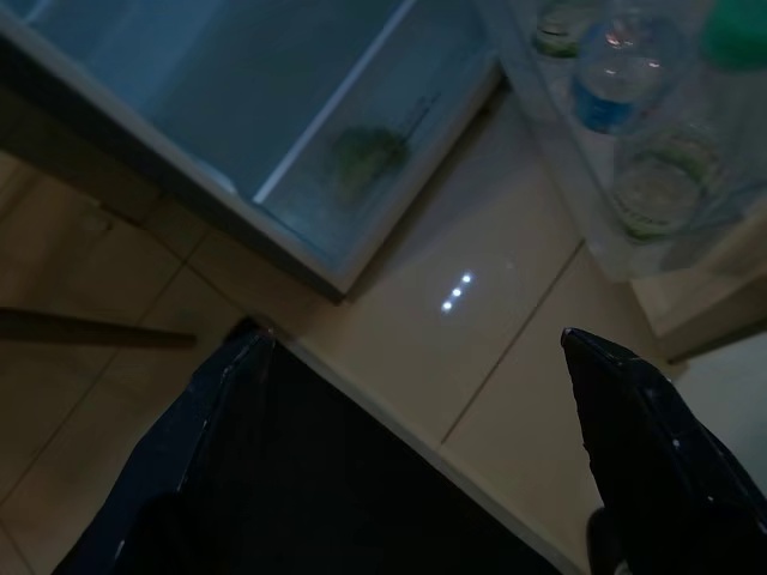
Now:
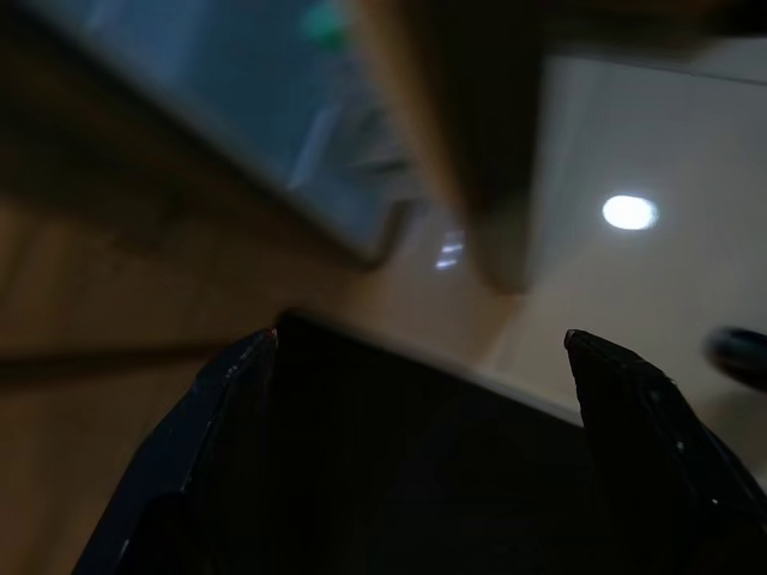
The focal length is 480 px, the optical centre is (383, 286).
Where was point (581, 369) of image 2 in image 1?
on the gripper
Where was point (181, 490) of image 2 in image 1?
on the gripper
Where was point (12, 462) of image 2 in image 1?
out of view
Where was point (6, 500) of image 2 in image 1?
out of view
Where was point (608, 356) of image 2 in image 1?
on the gripper
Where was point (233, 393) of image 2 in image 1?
on the gripper
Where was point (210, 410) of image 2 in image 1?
on the gripper
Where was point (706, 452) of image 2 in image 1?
on the gripper
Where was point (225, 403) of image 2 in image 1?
on the gripper
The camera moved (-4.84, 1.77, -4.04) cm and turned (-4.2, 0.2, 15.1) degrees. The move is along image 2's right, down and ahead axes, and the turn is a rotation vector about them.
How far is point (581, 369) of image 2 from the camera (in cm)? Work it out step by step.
In image 1: it moves with the camera, so can't triangulate
Estimated depth ≈ 10.4 cm
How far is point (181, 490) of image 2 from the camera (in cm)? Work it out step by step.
In image 1: it moves with the camera, so can't triangulate
Estimated depth ≈ 6.4 cm
